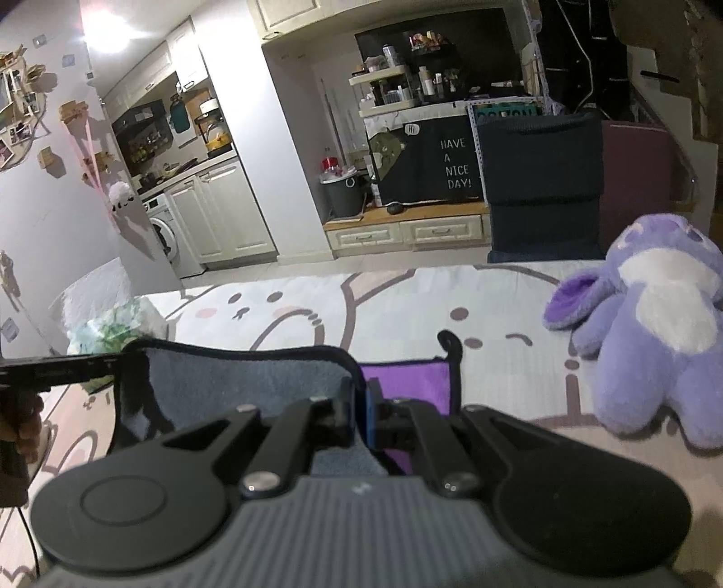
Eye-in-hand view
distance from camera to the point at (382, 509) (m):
0.05
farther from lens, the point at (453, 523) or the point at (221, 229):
point at (221, 229)
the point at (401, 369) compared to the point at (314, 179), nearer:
point at (401, 369)
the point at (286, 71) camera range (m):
1.66
